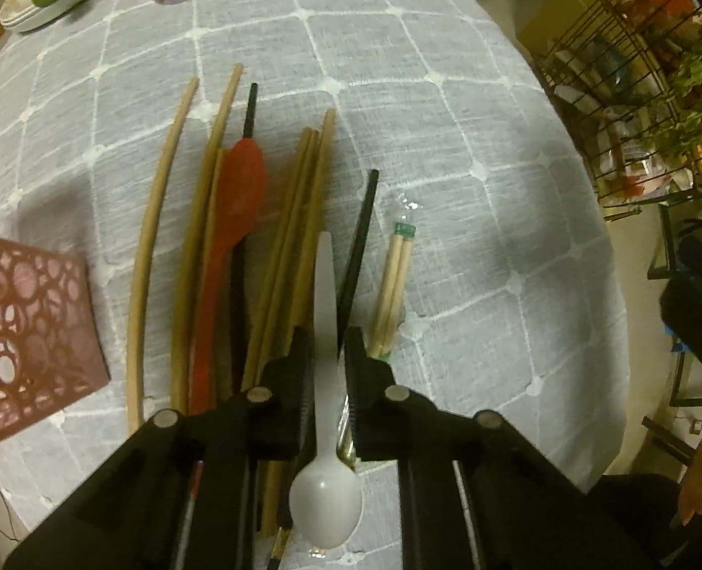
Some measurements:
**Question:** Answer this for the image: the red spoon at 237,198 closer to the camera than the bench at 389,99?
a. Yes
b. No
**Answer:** a

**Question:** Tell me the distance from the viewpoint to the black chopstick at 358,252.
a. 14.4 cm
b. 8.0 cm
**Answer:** a

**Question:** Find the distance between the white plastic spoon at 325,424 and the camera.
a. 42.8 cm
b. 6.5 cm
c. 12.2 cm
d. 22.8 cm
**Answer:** c

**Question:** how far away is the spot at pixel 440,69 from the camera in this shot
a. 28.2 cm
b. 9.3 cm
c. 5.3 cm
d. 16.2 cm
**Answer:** d

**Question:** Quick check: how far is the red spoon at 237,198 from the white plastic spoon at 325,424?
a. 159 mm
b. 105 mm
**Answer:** b

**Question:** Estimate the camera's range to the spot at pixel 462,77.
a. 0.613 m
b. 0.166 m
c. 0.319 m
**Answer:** b

